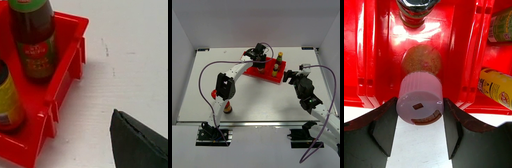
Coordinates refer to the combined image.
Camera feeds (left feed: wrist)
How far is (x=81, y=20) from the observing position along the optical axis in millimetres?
394

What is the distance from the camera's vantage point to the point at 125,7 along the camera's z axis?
20.17 inches

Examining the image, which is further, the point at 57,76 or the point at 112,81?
the point at 112,81

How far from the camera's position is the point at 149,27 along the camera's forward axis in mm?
489

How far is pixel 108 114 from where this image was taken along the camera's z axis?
41.4cm

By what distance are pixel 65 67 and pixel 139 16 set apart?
7.58 inches

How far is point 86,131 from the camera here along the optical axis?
15.83 inches

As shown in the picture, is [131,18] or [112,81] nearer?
[112,81]

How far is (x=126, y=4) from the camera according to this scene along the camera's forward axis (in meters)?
0.517

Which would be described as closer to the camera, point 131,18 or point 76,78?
point 76,78

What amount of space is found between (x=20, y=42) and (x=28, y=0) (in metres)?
0.060

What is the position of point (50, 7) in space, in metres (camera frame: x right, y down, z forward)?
(-0.036, -0.082, 0.356)

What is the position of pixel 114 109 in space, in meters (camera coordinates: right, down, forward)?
(0.013, 0.012, 0.153)

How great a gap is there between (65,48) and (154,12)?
16.5cm

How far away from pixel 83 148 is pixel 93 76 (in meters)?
0.102

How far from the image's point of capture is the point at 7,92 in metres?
0.337

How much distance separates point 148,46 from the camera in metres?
0.470

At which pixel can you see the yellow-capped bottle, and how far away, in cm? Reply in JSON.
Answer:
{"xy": [26, 9], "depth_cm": 33.3}
